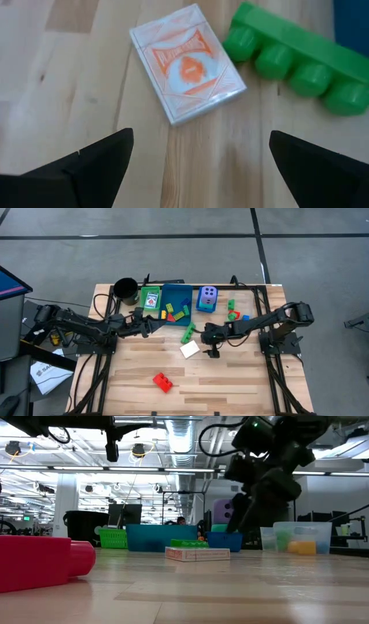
Q: What do the fingertips have to move, sideways, up/down and forward/back, to reach the long green brick seen at (294, 66), in inches?
A: right by 3.1 inches, up by 1.2 inches, forward by 2.3 inches
Q: In the wrist camera image, what side-to-side and up-down translation aligns the tool tip with the card deck seen at (185, 69), in inches?
A: left by 0.4 inches, up by 1.1 inches
Q: Along the gripper's pointing direction, how far is the fingertip plane from the card deck seen at (185, 69), in inches?
A: 2.2 inches
